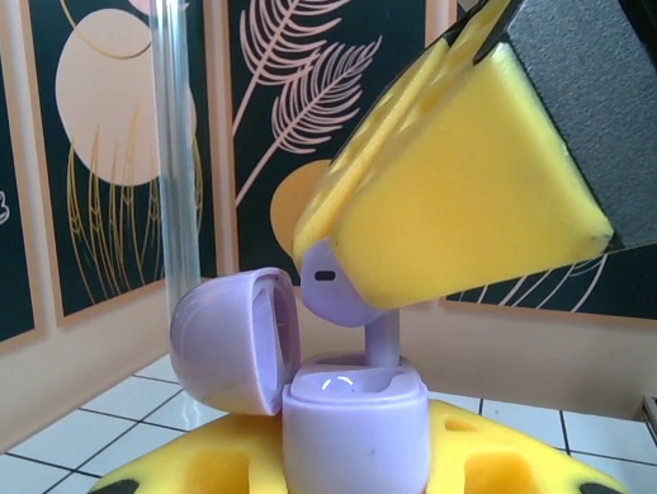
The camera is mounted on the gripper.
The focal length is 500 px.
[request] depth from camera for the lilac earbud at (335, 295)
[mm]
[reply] 84mm.
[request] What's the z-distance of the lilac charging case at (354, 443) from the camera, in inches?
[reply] 2.9in.
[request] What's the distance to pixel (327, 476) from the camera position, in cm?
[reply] 7.3cm.
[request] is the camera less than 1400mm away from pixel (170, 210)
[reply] Yes.
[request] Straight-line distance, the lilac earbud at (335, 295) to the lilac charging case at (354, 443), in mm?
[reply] 23mm.
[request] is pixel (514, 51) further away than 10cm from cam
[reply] No.
